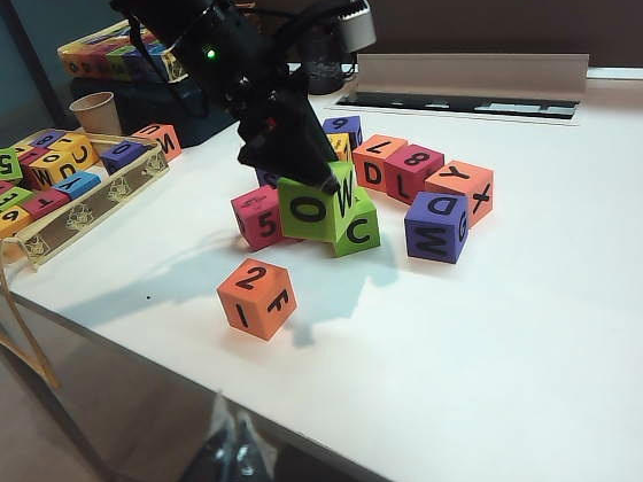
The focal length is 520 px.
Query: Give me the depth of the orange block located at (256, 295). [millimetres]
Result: 477 mm.
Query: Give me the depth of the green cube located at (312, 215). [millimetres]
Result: 422 mm.
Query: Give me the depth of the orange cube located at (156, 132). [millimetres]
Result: 847 mm.
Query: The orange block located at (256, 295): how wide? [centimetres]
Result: 8.0 cm.
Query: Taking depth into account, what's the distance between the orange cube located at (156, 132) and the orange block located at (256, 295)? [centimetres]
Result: 46.4 cm.
